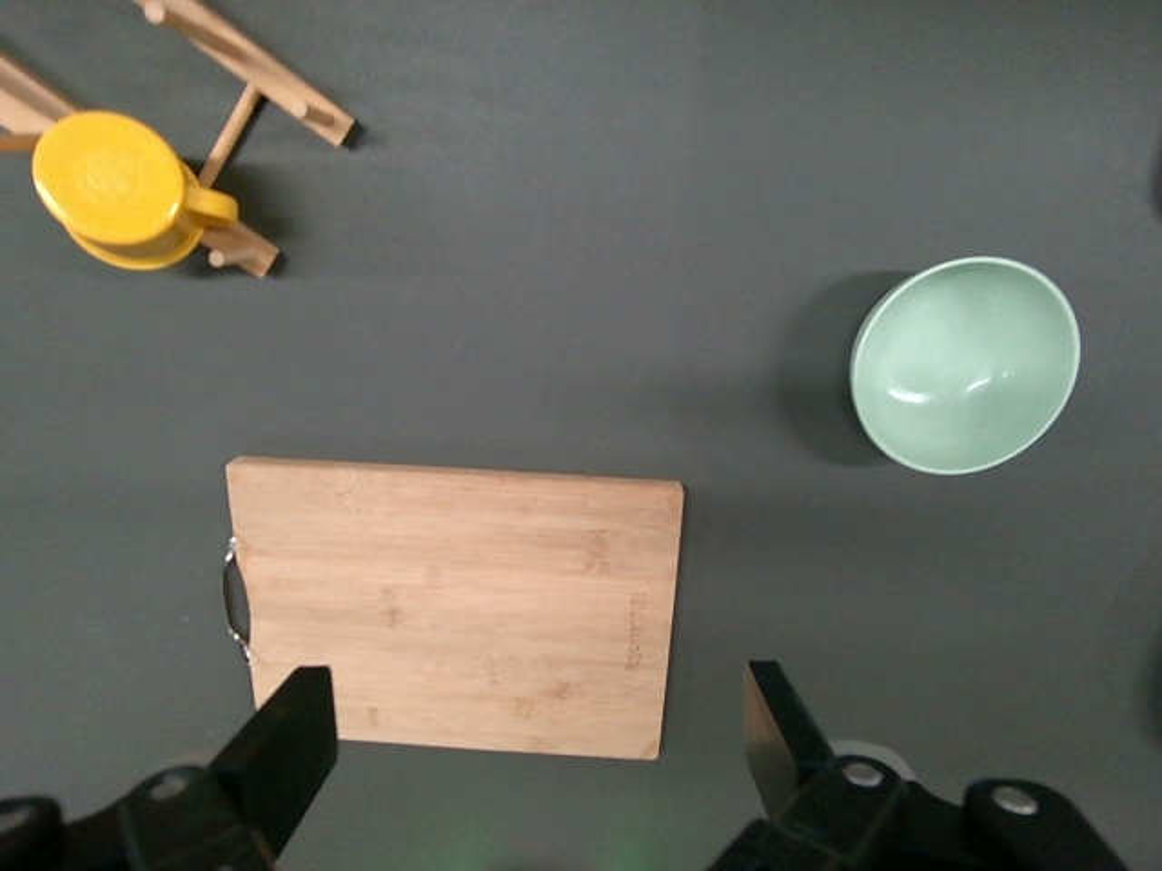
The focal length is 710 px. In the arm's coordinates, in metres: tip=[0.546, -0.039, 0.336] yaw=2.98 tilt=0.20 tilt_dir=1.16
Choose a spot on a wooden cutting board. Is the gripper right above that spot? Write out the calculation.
Wooden cutting board: at (482, 608)
Where the gripper would land: (595, 397)
Error right in the picture ≈ -0.087 m
Error up in the picture ≈ -0.160 m
Picture right, in the arm's axes = (cos(yaw), sin(yaw)) = (cos(2.98), sin(2.98)) = (-0.987, 0.161)
Picture up, in the arm's axes = (-sin(yaw), cos(yaw)) = (-0.161, -0.987)
Move = error right · picture right + error up · picture up = -0.087 · (-0.987, 0.161) + (-0.160) · (-0.161, -0.987) = (0.112, 0.144) m
Goal = tip + move = (0.546, -0.039) + (0.112, 0.144) = (0.658, 0.105) m
Distance to move = √(0.112² + 0.144²) = 0.182 m
Lined up (within 0.02 m)? 0.182 ≥ 0.02, so no
